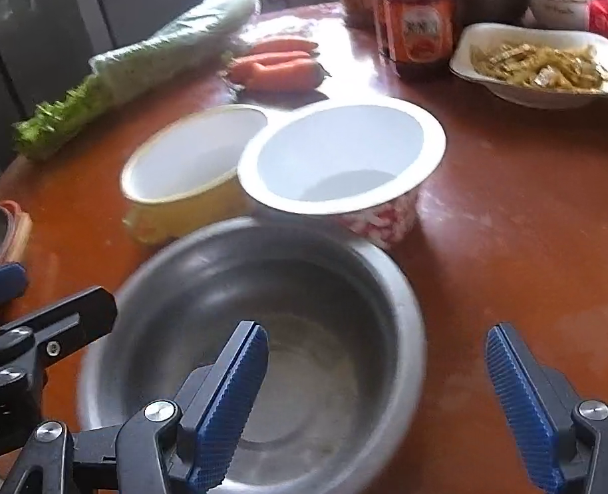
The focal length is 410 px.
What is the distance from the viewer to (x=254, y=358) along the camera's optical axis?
0.370ft

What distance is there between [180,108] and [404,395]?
44.0 centimetres

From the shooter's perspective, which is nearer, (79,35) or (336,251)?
(336,251)

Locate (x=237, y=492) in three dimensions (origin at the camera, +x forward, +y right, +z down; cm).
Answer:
(15.0, -3.3, 10.3)

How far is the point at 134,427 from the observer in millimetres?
76

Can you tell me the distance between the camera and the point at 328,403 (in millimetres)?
171

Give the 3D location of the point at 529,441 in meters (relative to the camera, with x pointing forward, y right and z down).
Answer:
(0.072, 0.047, 0.044)

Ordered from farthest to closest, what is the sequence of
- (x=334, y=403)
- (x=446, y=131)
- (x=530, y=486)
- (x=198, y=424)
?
(x=446, y=131)
(x=334, y=403)
(x=530, y=486)
(x=198, y=424)

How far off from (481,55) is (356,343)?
0.32 m

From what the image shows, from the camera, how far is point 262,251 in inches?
7.75

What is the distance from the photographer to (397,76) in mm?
385

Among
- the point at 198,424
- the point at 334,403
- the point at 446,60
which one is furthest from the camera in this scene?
the point at 446,60

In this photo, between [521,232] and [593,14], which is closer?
[521,232]

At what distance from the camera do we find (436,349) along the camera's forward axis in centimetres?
17.9

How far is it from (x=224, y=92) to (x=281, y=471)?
422mm

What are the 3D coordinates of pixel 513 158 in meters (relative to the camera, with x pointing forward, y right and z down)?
(0.256, 0.146, -0.062)

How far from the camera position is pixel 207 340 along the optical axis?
206 mm

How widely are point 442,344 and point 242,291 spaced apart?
0.327ft

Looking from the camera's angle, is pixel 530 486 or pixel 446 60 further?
pixel 446 60

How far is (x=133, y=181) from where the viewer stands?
27.2cm

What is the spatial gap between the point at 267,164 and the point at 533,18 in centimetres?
42.8

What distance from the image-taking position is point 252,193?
0.669 feet

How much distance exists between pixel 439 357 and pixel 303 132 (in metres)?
0.16
